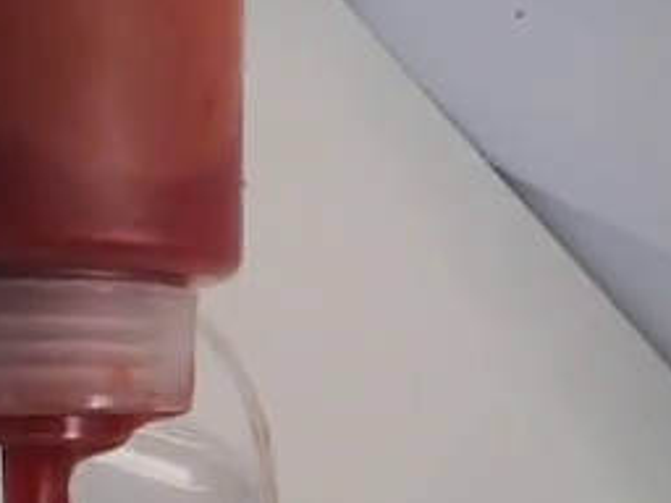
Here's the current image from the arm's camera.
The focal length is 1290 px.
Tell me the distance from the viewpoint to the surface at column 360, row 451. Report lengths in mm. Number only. 447
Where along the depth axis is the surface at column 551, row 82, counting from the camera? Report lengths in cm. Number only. 59.4
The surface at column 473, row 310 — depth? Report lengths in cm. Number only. 53.9
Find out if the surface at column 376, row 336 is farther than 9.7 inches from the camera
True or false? True.
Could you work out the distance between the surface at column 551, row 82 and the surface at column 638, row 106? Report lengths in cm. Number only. 4.6
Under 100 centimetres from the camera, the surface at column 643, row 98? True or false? True.
